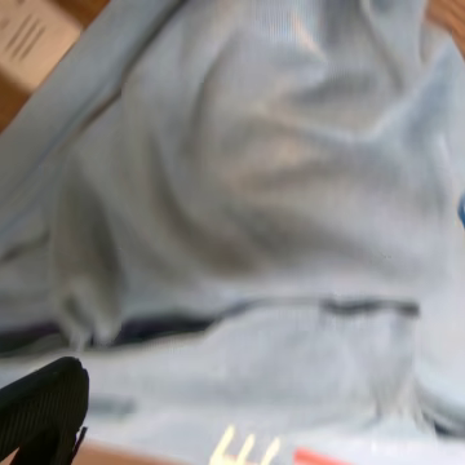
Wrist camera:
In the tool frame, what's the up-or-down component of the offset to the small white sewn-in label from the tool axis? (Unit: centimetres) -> up 7.0 centimeters
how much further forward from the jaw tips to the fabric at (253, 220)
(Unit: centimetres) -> 8.9 centimeters
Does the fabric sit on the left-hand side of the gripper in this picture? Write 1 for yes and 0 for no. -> 1
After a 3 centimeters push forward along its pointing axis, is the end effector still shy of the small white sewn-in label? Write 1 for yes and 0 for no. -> 1
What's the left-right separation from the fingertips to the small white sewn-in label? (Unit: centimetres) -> left 8.4 centimeters
